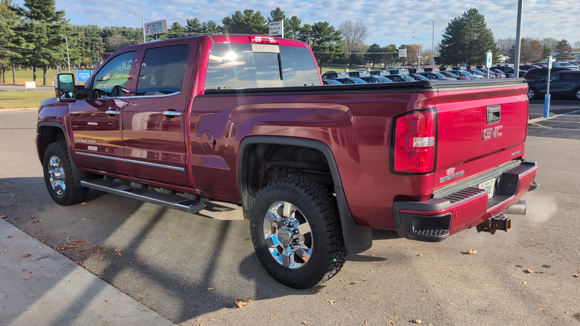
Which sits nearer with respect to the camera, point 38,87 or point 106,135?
point 106,135

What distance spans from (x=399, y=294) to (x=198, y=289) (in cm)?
161

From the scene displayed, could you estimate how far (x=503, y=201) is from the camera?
3.59 m

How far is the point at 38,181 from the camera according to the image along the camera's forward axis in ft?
25.6

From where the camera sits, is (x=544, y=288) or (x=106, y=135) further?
(x=106, y=135)

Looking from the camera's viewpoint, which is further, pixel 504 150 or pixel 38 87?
pixel 38 87

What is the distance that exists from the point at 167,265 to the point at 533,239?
12.1ft

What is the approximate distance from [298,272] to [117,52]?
3.44m

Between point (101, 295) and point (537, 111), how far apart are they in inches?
818

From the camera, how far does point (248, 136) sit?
3744 mm

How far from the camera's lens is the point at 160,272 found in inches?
156

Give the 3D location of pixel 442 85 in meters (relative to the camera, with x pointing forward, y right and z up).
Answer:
(2.87, 0.98, 0.50)

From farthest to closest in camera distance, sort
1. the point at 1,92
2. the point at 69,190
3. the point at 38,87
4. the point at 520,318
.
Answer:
1. the point at 38,87
2. the point at 1,92
3. the point at 69,190
4. the point at 520,318

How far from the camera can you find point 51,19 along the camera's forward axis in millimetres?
69562

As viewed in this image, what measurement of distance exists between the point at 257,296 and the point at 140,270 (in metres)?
1.20

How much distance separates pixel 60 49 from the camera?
236ft

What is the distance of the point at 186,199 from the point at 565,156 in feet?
27.2

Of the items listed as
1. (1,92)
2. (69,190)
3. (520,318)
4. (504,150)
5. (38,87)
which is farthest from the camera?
(38,87)

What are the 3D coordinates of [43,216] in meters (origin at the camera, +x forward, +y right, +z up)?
(5.73, -3.18, -0.69)

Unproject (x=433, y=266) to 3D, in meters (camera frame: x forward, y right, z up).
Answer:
(4.01, 1.29, -0.94)

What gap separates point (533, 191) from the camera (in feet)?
21.4

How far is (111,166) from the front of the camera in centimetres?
536

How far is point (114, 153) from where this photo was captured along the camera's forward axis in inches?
205
